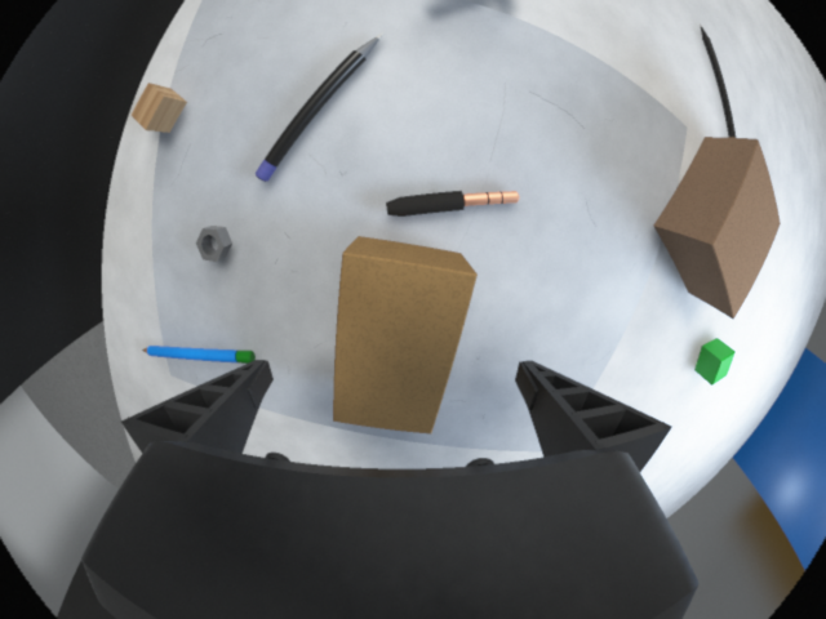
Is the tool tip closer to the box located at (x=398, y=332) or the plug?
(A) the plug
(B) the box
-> B
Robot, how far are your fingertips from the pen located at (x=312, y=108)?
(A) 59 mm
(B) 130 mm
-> B
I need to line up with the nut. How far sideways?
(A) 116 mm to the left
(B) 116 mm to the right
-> A
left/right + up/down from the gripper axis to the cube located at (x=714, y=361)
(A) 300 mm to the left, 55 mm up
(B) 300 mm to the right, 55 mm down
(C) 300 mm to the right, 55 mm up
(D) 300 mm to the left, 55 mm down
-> B
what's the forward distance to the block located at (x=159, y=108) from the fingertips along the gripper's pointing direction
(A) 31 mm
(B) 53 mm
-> B
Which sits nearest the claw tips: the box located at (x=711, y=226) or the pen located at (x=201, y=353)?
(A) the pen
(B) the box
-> A
